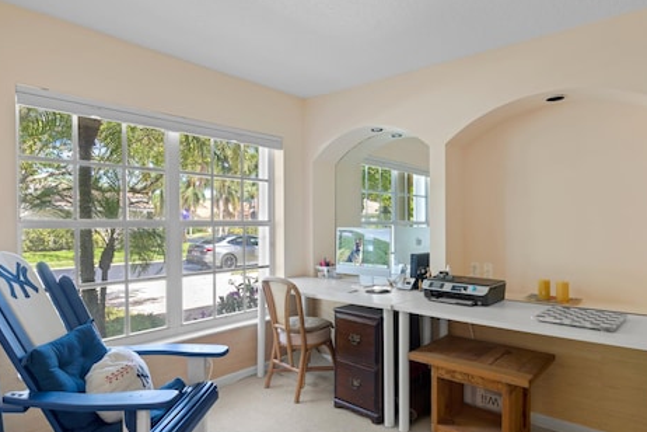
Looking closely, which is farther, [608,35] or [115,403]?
[608,35]

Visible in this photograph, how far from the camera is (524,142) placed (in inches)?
114

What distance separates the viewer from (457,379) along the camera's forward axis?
2384 mm

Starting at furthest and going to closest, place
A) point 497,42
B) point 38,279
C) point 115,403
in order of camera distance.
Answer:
point 497,42 → point 38,279 → point 115,403

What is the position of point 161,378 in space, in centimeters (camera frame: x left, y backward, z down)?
(113, -302, 114)

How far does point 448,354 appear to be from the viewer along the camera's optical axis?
8.28 feet

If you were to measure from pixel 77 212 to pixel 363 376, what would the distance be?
2.15 metres

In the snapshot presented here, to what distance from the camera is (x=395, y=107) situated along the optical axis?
331 centimetres

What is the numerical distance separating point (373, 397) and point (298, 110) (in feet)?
8.63

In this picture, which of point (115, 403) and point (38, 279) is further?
point (38, 279)

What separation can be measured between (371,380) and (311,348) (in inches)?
22.1

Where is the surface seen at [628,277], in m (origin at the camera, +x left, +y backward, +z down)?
(-1.93, -2.48, 0.38)

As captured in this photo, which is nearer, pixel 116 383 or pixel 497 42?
pixel 116 383

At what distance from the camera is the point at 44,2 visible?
7.73ft

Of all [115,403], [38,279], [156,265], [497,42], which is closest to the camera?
[115,403]

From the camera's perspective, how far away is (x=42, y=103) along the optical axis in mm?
2548

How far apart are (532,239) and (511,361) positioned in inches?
37.1

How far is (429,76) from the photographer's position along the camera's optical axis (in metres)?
3.10

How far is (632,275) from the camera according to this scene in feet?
8.09

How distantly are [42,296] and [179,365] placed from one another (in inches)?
48.9

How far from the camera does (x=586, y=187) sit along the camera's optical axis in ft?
8.65

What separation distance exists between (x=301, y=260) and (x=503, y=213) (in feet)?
6.23

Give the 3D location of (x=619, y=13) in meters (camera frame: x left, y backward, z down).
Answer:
(-1.68, -2.21, -1.14)
